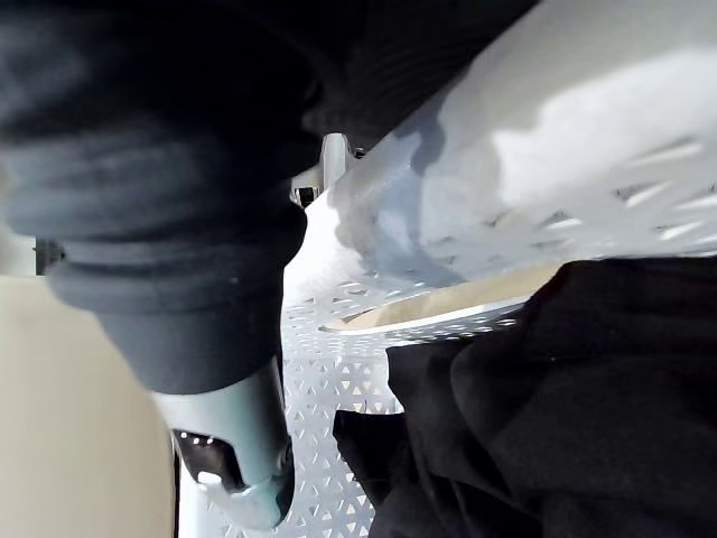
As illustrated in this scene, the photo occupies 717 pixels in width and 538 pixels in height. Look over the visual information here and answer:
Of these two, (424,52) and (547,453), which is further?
(547,453)

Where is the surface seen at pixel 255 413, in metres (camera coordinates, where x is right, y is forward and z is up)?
(-0.020, 0.070, -0.027)

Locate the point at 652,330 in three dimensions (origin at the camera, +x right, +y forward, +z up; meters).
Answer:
(0.068, 0.076, -0.011)

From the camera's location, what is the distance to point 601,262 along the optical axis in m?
0.08

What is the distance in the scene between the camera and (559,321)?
3.62 inches

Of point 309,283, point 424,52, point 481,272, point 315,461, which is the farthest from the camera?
point 315,461

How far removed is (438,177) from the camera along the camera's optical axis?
6.1 cm

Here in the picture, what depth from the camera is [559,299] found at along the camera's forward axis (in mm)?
91

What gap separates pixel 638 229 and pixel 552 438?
55mm

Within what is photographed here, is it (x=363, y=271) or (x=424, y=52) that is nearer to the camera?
(x=424, y=52)

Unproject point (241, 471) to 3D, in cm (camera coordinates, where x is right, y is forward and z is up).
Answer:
(-2.4, 7.3, -4.1)

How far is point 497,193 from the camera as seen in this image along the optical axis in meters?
0.06

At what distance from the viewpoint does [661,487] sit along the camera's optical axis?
6.5cm

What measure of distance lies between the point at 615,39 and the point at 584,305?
0.07 meters

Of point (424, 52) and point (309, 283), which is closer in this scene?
point (424, 52)

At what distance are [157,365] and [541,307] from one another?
96 millimetres

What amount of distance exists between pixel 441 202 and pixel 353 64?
29mm

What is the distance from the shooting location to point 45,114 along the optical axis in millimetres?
36

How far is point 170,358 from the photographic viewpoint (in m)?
0.06

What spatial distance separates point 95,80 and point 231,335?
0.04m

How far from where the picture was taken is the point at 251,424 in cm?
7.0

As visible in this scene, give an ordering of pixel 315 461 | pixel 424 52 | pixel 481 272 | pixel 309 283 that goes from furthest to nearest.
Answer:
pixel 315 461 > pixel 309 283 > pixel 481 272 > pixel 424 52

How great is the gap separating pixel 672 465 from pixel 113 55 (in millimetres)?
109
